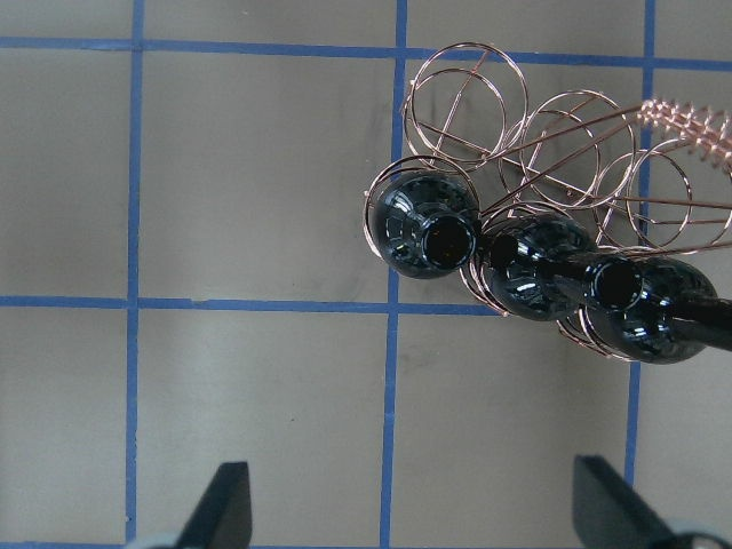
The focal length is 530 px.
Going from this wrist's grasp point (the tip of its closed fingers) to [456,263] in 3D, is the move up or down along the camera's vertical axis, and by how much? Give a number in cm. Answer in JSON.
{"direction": "up", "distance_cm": 6.3}

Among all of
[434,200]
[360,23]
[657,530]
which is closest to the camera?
[657,530]

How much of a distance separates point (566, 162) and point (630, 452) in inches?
11.20

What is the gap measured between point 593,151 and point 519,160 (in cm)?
6.9

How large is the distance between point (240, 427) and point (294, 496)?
0.278 ft

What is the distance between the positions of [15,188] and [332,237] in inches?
11.59

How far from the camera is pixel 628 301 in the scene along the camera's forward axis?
9.85 inches

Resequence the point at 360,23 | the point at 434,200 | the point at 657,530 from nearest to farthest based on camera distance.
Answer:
the point at 657,530 < the point at 434,200 < the point at 360,23

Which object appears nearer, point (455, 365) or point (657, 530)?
point (657, 530)

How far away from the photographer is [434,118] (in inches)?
19.34

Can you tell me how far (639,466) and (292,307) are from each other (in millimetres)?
368

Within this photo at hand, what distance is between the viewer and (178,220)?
491mm

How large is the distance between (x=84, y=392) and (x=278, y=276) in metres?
0.213

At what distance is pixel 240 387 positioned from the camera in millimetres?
501

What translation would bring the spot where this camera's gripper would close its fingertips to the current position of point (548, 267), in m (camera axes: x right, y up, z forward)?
(0.095, 0.062, 0.155)

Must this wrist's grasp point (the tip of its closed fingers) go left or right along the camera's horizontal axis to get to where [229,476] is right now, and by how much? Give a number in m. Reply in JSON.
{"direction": "left", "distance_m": 0.047}

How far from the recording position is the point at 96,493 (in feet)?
1.653

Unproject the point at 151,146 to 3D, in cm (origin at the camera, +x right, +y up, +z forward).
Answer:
(-19.8, 11.7, 48.7)

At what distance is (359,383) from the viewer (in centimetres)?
50.3

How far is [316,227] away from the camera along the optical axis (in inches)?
19.45

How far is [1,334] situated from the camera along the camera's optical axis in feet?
1.619

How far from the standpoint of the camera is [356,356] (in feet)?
1.645

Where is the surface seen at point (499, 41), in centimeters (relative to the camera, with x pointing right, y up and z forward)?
(12.0, 21.4, 48.9)

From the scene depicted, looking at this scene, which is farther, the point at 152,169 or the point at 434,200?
the point at 152,169

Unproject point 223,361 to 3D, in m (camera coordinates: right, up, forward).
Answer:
(-0.136, -0.082, 0.499)

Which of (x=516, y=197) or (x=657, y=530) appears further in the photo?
(x=516, y=197)

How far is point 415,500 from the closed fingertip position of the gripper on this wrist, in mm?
386
